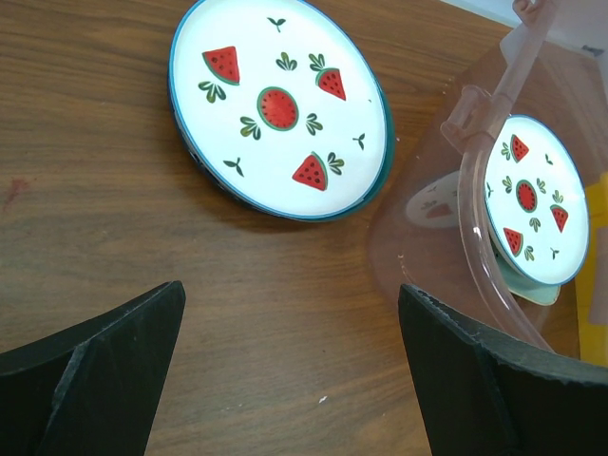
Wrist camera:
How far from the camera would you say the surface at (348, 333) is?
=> 13.5 in
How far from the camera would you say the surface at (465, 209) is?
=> 8.7 in
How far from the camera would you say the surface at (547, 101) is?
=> 22.7 in
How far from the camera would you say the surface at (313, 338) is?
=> 12.9 in
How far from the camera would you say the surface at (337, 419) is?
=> 12.7 in
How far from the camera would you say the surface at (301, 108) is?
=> 13.0 in
